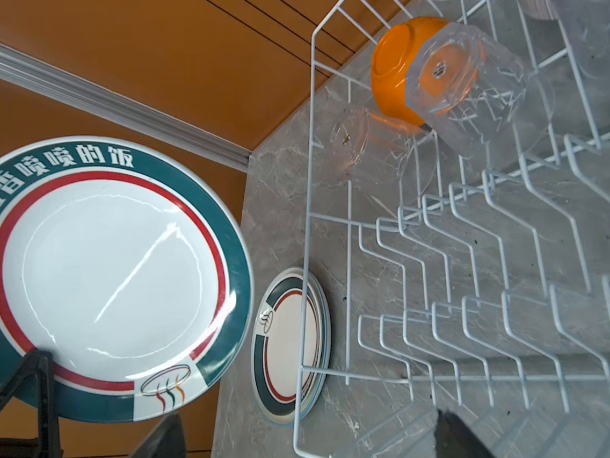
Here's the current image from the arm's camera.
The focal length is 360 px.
**which one's farther from the fingertips, the plate at x=93, y=258 or the orange bowl at x=401, y=43?**
The orange bowl

**which direction should the gripper slide sideways so it gets closer to the dish rack at x=530, y=309?**
Right

**To put the orange bowl at x=401, y=43 at the dish rack at x=530, y=309, which way in the frame must it move? Answer with up or down.**
Down

**fingertips past the dish rack at x=530, y=309 after moving the gripper 9 inches forward? Reply YES or NO.**
YES

